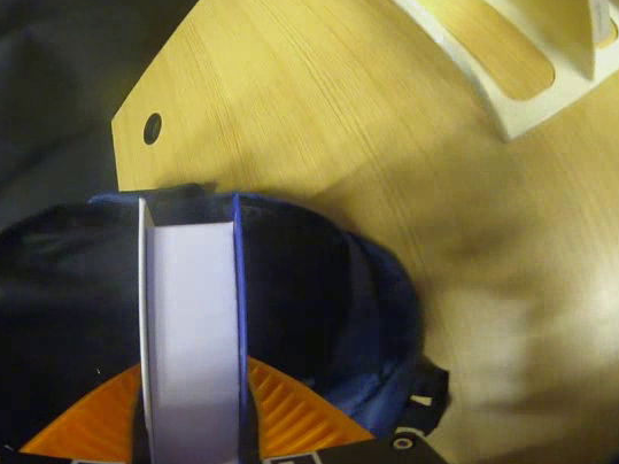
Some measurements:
[request] depth from camera for the spot at pixel (292, 192)
[reply] 35.7 centimetres.
[request] Give me the range from the camera to the spot at pixel (85, 453).
[reply] 6.9 centimetres.
[request] In this picture, how far from the camera is the spot at pixel (164, 276)?
[reply] 12.0 centimetres.
[request] What distance separates the spot at pixel (250, 160) from the camera?
[reply] 39.1 centimetres.
[request] Is the spot at pixel (132, 164) out past 120 centimetres from the camera? Reply YES or NO.
[reply] NO.
[request] Is the spot at pixel (275, 93) less than 20 centimetres out from the lens? Reply YES or NO.
[reply] NO.
